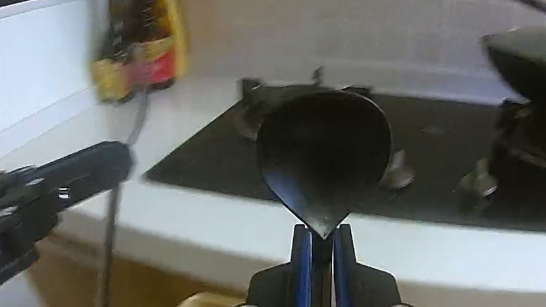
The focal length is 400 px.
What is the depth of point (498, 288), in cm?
30.4
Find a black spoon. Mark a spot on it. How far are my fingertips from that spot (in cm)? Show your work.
Where the fingertips would meet: at (325, 253), depth ≈ 12.9 cm
Black spoon: at (315, 186), depth ≈ 11.7 cm
Ahead = object depth - fingertip depth = 11.7 - 12.9 = -1.2 cm
Right of the fingertips ≈ -0.3 cm
Down from the fingertips ≈ -2.4 cm
Total distance = √(ahead² + right² + down²) = √((-1.2)² + (-0.3)² + (-2.4)²) = 2.7 cm
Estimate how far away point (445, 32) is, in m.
0.785
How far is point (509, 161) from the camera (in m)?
0.511
